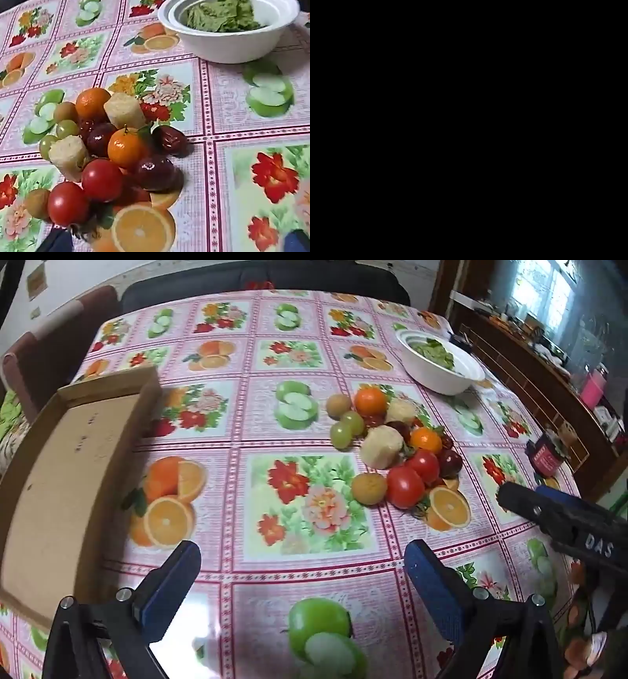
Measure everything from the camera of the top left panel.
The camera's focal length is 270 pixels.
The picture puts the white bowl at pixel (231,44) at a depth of 24 centimeters.
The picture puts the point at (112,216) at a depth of 20 centimeters.
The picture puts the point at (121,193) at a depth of 21 centimeters.
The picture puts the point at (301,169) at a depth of 18 centimeters.
